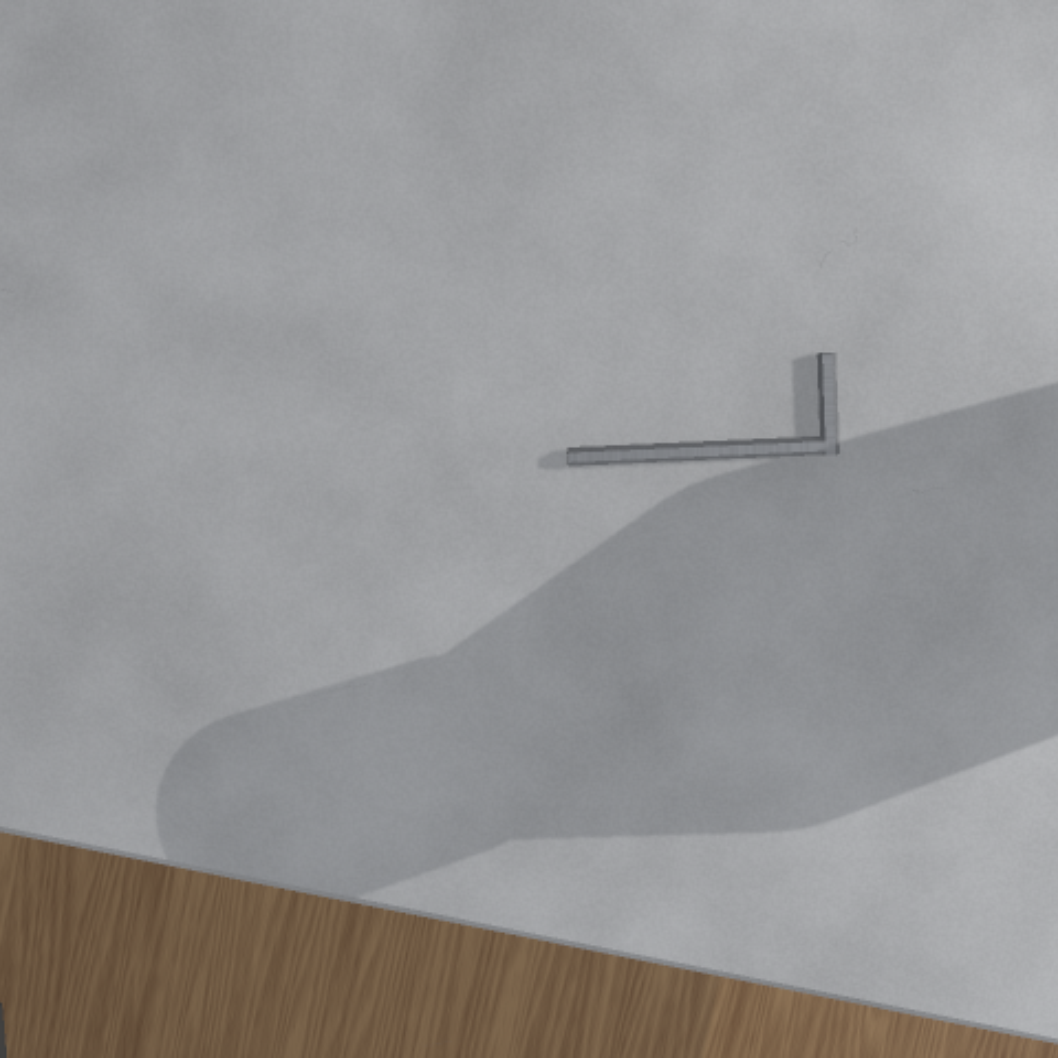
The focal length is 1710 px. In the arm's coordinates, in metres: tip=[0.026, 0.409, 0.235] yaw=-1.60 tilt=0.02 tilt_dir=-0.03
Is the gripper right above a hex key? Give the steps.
Hex key: pixel (732, 448)
Going straight down, the gripper lands at: (666, 586)
Error right in the picture ≈ 0.014 m
Error up in the picture ≈ 0.028 m
Picture right, in the arm's axes = (cos(yaw), sin(yaw)) = (cos(-1.60), sin(-1.60)) = (-0.029, -1.000)
Picture up, in the arm's axes = (-sin(yaw), cos(yaw)) = (1.000, -0.029)
Move = error right · picture right + error up · picture up = 0.014 · (-0.029, -1.000) + 0.028 · (1.000, -0.029) = (0.028, -0.015) m
Target = tip + move = (0.026, 0.409) + (0.028, -0.015) = (0.054, 0.394) m
Length of the move = √(0.028² + (-0.015)²) = 0.032 m
Lined up (within 0.02 m)? 0.032 ≥ 0.02, so no
